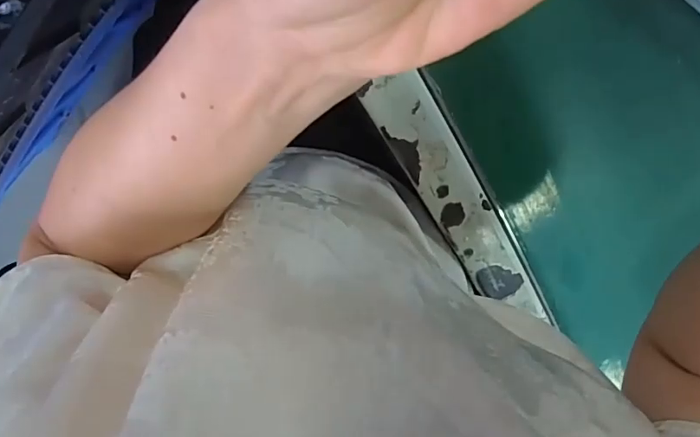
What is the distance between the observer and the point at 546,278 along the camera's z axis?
452mm

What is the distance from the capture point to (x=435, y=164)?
13.82 inches

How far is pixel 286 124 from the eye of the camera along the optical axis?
0.167m

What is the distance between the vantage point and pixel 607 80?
0.369m

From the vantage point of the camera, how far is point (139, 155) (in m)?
0.184

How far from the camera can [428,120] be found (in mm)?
334

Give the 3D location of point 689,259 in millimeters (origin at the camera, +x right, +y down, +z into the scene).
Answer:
(179, 22, 241)

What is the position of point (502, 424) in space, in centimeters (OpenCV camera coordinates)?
(6.5, 9.0, 21.3)

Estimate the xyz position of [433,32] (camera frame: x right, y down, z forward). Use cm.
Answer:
(1.9, -4.4, 12.1)

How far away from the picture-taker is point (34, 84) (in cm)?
56.3

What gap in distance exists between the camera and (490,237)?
390 mm

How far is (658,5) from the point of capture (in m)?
0.333
